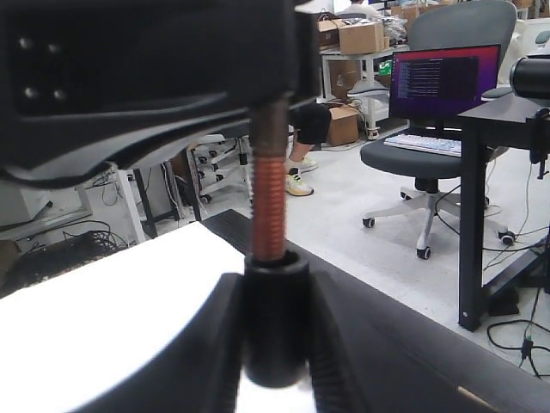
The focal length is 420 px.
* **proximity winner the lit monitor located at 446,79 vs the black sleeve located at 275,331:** the black sleeve
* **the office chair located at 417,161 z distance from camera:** 1.69 meters
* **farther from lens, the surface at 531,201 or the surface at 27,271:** the surface at 531,201
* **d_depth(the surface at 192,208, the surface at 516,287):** 0.95 meters
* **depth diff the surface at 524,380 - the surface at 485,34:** -1.50 meters
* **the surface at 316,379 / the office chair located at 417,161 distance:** 1.69 meters
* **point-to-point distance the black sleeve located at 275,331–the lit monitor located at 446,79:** 1.97 meters
